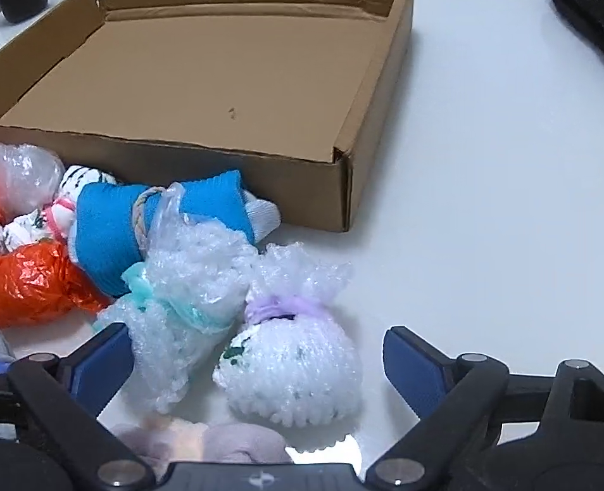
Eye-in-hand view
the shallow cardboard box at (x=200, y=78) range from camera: 32.2 centimeters
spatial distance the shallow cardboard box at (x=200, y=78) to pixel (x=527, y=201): 23.7 centimeters
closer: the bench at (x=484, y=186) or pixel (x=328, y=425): pixel (x=328, y=425)
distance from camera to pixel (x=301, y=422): 15.6 centimeters
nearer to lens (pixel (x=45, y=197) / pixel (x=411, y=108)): pixel (x=45, y=197)
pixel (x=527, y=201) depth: 22.6 centimeters
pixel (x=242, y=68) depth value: 32.4 centimeters
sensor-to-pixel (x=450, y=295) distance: 19.9 centimeters
